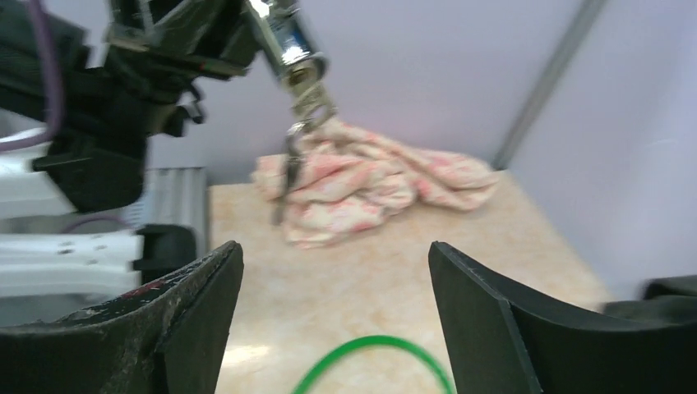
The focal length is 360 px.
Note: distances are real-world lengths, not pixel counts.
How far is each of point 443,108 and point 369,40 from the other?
241 mm

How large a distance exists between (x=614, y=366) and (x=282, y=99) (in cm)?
66.6

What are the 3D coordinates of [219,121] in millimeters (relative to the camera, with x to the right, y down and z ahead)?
(-239, -146, 658)

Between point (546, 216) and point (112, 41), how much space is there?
33.54 inches

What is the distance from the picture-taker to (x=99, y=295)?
409 millimetres

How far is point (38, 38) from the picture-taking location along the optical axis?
8.32 inches

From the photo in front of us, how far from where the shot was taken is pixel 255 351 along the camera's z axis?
0.48m

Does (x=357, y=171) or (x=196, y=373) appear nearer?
(x=196, y=373)

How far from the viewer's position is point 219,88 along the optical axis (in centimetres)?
61.6

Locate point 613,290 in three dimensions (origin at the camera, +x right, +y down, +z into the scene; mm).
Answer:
(504, 174, 668)

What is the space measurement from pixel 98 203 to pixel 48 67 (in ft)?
0.39

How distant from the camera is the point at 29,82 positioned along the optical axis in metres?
0.23

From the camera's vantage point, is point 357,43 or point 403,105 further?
point 403,105

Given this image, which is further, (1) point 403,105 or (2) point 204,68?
(1) point 403,105

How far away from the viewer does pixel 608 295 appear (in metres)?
0.66

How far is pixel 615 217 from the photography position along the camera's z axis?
2.232 ft

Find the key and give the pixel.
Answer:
(288, 176)

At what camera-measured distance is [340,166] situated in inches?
25.64
